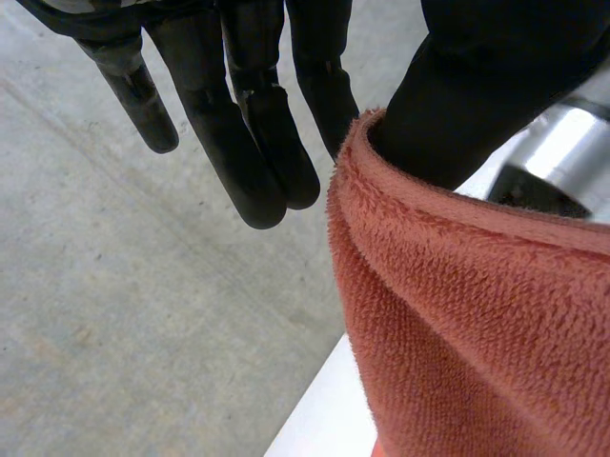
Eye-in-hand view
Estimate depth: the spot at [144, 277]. about 28.3 in
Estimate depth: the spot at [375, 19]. about 42.9 in
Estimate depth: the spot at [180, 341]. about 28.3 in
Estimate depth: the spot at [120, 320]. about 27.1 in
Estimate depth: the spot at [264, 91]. about 5.5 in
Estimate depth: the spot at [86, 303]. about 26.6 in
